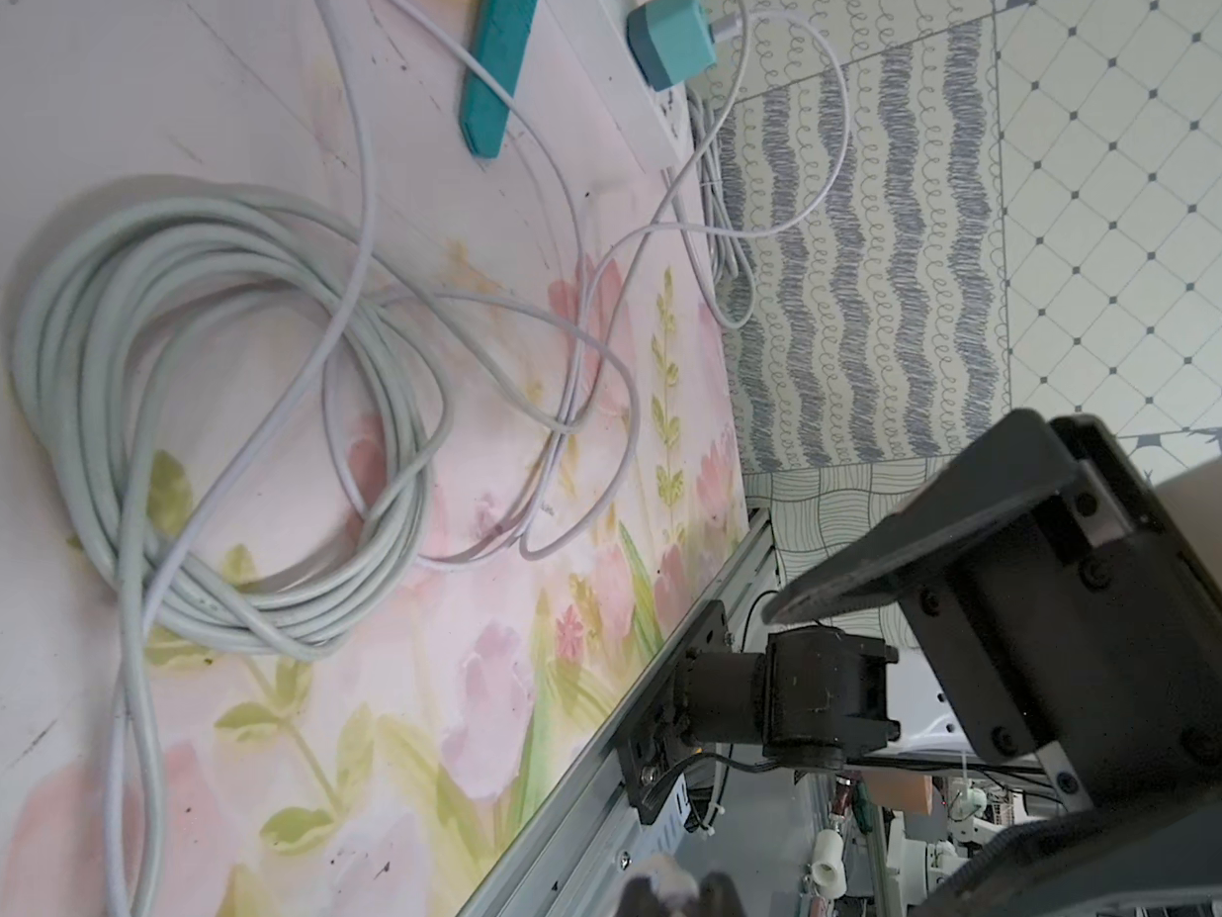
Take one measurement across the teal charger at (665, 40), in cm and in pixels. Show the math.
Actual span: about 5.0 cm
Edges: (633, 56), (709, 20)
Apparent span = sqrt((709 - 633)^2 + (56 - 20)^2) = 84 px
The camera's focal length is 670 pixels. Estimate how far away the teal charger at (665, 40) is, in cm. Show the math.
Distance from the camera = focal length * actual span / apparent span = 670 * 5.0 / 84 = 39.9 cm
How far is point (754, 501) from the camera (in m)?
0.76
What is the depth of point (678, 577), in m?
0.52
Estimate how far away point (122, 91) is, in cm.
18.8
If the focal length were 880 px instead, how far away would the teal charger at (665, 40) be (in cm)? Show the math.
Distance from the camera = focal length * actual span / apparent span = 880 * 5.0 / 84 = 52.4 cm
